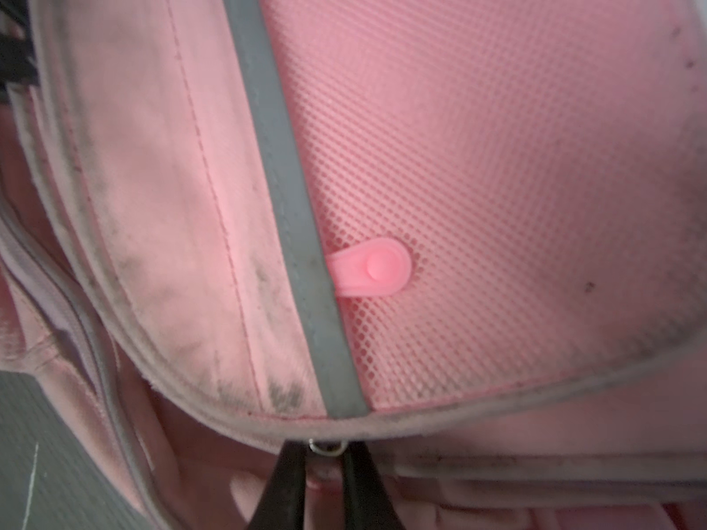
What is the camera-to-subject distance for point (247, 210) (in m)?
0.07

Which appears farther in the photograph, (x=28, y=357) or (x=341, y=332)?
(x=28, y=357)

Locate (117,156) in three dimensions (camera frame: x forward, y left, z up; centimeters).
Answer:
(7.4, 6.3, 2.7)

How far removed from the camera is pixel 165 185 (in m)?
0.07

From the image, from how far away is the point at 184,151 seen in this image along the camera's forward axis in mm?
74

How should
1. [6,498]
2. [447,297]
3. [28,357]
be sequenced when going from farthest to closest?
[6,498]
[28,357]
[447,297]

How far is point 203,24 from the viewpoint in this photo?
0.239 ft

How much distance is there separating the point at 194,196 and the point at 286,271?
0.103ft

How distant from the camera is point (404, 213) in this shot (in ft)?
0.23

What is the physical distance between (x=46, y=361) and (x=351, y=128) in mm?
129

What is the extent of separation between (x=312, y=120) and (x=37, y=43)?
0.08 metres

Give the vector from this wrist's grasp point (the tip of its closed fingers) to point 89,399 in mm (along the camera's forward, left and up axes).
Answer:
(5, 86, 5)

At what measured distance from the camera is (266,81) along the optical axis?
0.07 metres

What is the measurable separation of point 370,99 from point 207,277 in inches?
2.28

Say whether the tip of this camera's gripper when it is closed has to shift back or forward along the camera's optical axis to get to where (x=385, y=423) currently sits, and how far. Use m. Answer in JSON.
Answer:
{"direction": "back", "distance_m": 0.025}

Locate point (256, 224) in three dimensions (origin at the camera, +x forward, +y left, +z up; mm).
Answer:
(71, 24, 9)

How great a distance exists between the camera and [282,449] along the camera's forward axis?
0.07 metres

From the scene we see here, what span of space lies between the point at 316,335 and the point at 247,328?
1.9 cm

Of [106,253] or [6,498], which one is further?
[6,498]

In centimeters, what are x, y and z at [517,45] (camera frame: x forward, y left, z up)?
(7.2, -3.7, 4.7)

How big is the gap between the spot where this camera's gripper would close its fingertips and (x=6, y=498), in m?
0.19

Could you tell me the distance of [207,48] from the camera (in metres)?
0.07

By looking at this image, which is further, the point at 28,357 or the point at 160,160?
the point at 28,357

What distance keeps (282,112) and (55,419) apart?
20.1 centimetres

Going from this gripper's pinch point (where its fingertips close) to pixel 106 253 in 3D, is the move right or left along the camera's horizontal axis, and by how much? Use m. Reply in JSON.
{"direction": "left", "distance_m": 0.057}

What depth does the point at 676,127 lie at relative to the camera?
7.1 centimetres

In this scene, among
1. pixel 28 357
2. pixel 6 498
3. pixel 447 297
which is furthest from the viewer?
pixel 6 498
